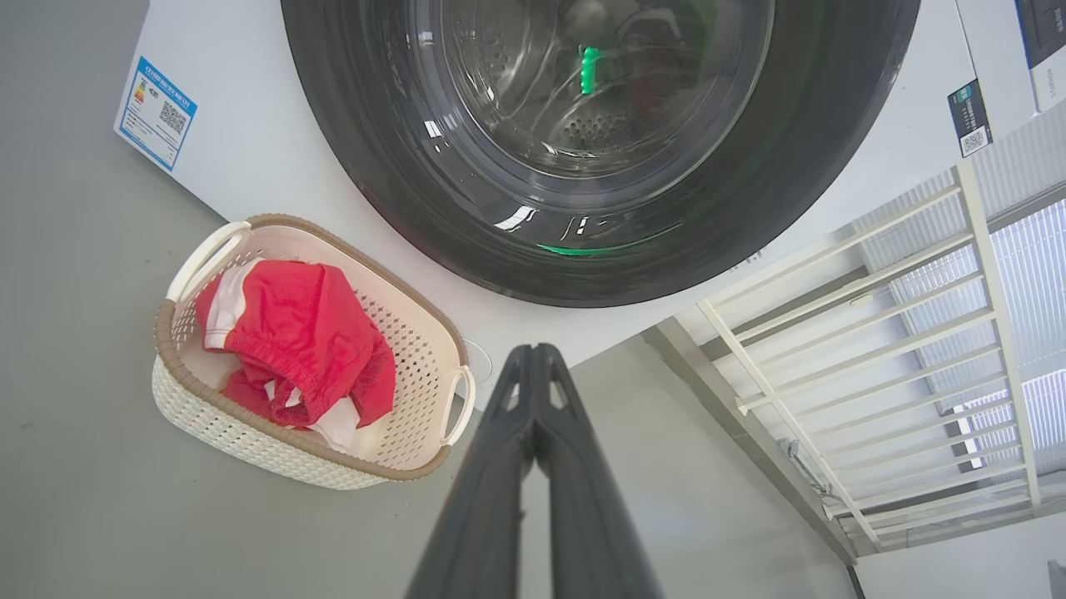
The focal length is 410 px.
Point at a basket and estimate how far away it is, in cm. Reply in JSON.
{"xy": [401, 446], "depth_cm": 47.1}
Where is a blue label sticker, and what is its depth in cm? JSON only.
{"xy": [161, 109], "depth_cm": 41.2}
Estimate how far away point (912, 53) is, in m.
0.308
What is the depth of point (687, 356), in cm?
153.5
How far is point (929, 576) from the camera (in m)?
1.589
